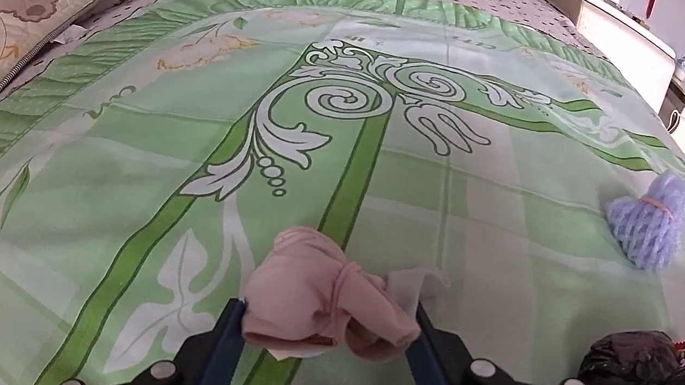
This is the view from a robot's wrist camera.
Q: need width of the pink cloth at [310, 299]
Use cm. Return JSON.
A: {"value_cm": 3.4}
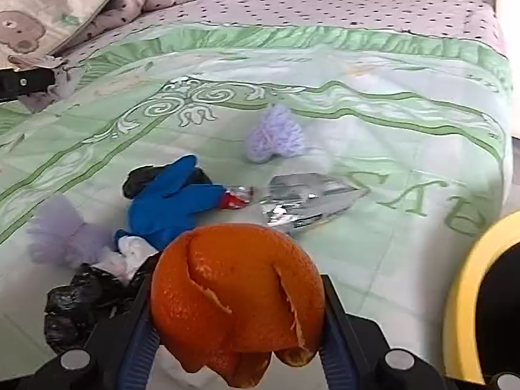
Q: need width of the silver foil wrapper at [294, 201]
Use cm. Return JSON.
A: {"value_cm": 4.5}
